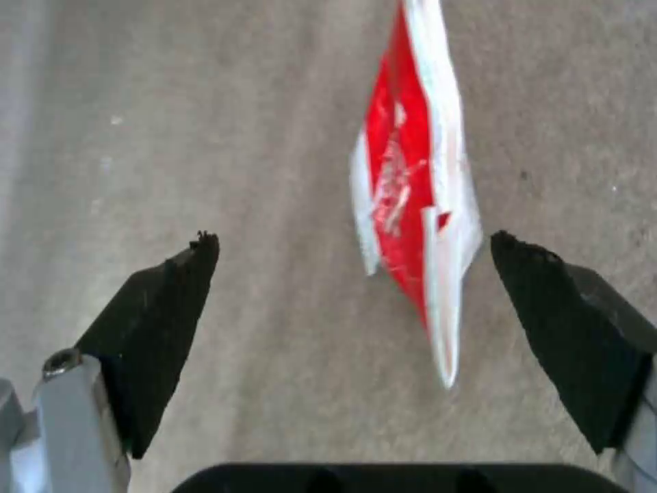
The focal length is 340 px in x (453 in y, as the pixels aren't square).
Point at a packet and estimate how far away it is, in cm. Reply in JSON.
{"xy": [410, 200], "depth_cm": 19.7}
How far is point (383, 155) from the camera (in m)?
0.223
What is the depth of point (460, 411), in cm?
23.4
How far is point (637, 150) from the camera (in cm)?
21.2
